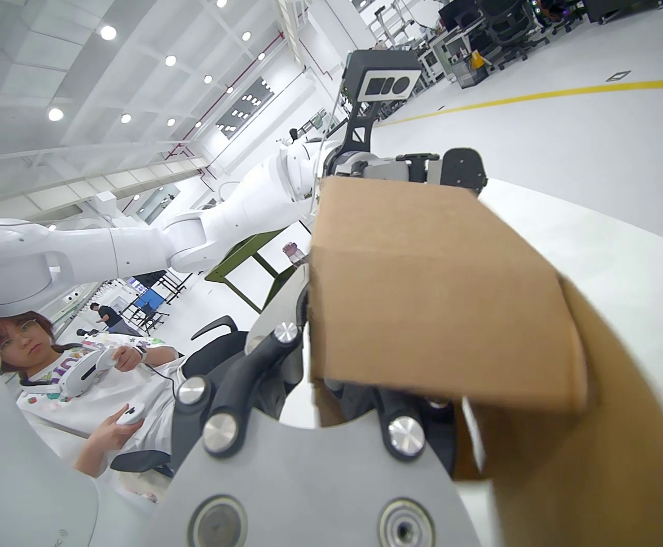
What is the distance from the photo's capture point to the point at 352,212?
0.10 meters

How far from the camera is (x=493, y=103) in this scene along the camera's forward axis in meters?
1.80

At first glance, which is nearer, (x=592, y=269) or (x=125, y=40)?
(x=592, y=269)

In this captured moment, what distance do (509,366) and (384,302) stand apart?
3.8 cm

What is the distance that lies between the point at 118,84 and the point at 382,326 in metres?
6.18

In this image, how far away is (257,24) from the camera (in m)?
4.64

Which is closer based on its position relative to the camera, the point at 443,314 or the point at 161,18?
the point at 443,314

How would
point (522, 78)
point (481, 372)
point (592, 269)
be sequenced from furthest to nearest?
point (522, 78), point (592, 269), point (481, 372)

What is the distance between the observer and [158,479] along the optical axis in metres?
0.73

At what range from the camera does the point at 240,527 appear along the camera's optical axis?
0.04 metres

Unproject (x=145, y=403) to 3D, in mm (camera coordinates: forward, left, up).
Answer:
(707, 566, -431)

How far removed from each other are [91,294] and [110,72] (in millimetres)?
4229

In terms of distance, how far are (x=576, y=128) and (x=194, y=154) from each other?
723.9cm

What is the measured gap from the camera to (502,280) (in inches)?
2.90

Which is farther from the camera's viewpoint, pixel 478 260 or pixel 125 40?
pixel 125 40

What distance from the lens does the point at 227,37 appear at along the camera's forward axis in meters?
4.58

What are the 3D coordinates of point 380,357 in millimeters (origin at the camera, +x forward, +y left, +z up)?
(67, -14, -26)

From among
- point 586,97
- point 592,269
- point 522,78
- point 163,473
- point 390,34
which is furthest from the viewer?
point 390,34

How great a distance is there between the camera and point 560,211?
33.2 centimetres

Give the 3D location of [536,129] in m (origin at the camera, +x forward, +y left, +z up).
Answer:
(1.287, -1.138, 0.738)

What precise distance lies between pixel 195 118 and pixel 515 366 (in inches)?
300.38

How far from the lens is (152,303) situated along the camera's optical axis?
16.318 feet
